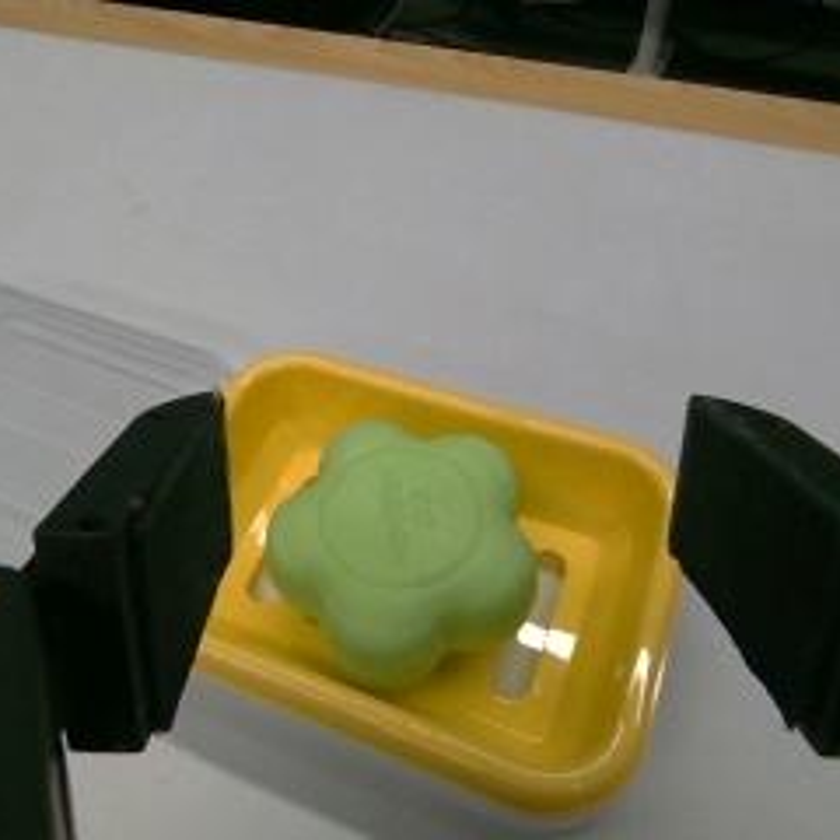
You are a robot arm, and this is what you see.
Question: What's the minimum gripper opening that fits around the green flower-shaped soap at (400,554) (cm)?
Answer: The green flower-shaped soap at (400,554): about 6.0cm.

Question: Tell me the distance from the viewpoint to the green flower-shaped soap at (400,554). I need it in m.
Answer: Approximately 0.172m.

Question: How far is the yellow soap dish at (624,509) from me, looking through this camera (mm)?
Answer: Approximately 202mm.

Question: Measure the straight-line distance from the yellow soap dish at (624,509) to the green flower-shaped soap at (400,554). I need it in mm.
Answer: About 67mm apart.

